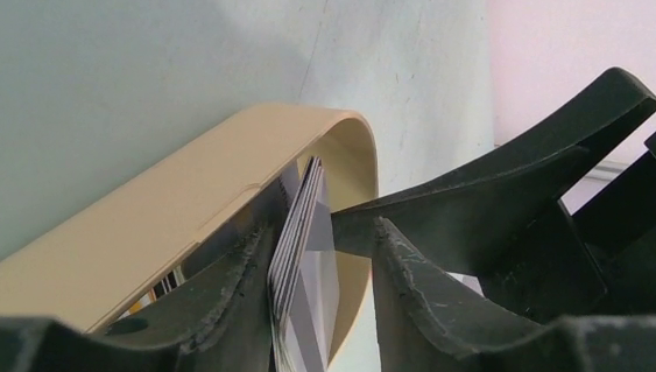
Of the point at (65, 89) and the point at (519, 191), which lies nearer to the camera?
It's the point at (65, 89).
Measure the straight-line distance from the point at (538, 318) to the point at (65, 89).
roughly 17.1 cm
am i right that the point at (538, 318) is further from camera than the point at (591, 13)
No.
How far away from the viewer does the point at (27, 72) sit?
Roughly 11.4 cm.
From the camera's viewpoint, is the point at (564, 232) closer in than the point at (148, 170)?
No.
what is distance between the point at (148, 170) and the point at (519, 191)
Straight line: 12.3 cm.
